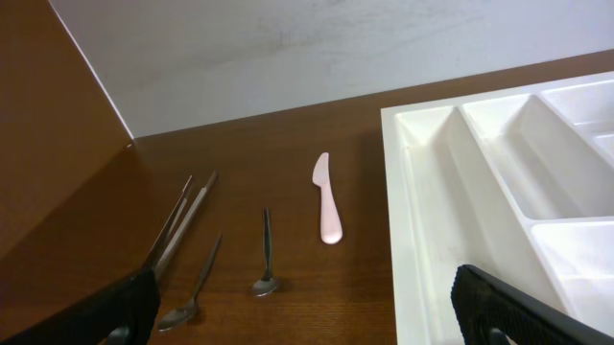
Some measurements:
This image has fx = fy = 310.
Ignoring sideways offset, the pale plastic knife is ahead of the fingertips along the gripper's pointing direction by 19 cm.
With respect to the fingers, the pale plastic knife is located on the right.
